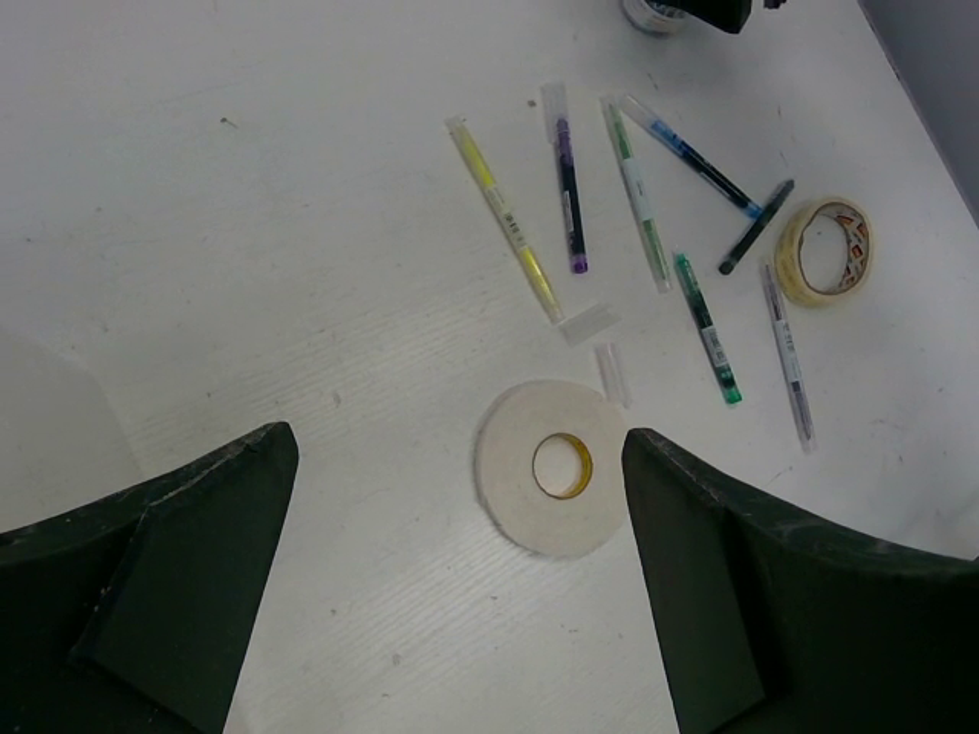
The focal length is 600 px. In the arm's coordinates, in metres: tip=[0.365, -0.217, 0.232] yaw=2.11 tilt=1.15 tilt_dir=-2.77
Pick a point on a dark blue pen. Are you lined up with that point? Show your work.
Dark blue pen: at (556, 98)
Where the gripper would land if lowered vertically: (346, 483)
Gap right in the picture ≈ 0.134 m
Gap up in the picture ≈ 0.278 m
Picture right, in the arm's axes = (cos(yaw), sin(yaw)) = (cos(2.11), sin(2.11)) = (-0.513, 0.858)
Picture up, in the arm's axes = (-sin(yaw), cos(yaw)) = (-0.858, -0.513)
Move = gap right · picture right + gap up · picture up = 0.134 · (-0.513, 0.858) + 0.278 · (-0.858, -0.513) = (-0.307, -0.028) m
Target = tip + move = (0.365, -0.217) + (-0.307, -0.028) = (0.058, -0.245) m
Distance to move = √((-0.307)² + (-0.028)²) = 0.308 m
Lined up (within 0.02 m)? 0.308 ≥ 0.02, so no
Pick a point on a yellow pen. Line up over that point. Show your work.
Yellow pen: at (456, 126)
Where the gripper would land if lowered vertically: (346, 483)
Gap right in the picture ≈ 0.059 m
Gap up in the picture ≈ 0.239 m
Picture right, in the arm's axes = (cos(yaw), sin(yaw)) = (cos(2.11), sin(2.11)) = (-0.513, 0.858)
Picture up, in the arm's axes = (-sin(yaw), cos(yaw)) = (-0.858, -0.513)
Move = gap right · picture right + gap up · picture up = 0.059 · (-0.513, 0.858) + 0.239 · (-0.858, -0.513) = (-0.235, -0.072) m
Target = tip + move = (0.365, -0.217) + (-0.235, -0.072) = (0.130, -0.289) m
Distance to move = √((-0.235)² + (-0.072)²) = 0.246 m
Lined up to begin with (within 0.02 m)? 0.246 ≥ 0.02, so no
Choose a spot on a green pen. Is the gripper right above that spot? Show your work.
Green pen: at (614, 118)
Where the gripper would land if lowered vertically: (346, 483)
Gap right in the picture ≈ 0.180 m
Gap up in the picture ≈ 0.271 m
Picture right, in the arm's axes = (cos(yaw), sin(yaw)) = (cos(2.11), sin(2.11)) = (-0.513, 0.858)
Picture up, in the arm's axes = (-sin(yaw), cos(yaw)) = (-0.858, -0.513)
Move = gap right · picture right + gap up · picture up = 0.180 · (-0.513, 0.858) + 0.271 · (-0.858, -0.513) = (-0.325, 0.015) m
Target = tip + move = (0.365, -0.217) + (-0.325, 0.015) = (0.040, -0.202) m
Distance to move = √((-0.325)² + 0.015²) = 0.325 m
Lined up (within 0.02 m)? 0.325 ≥ 0.02, so no
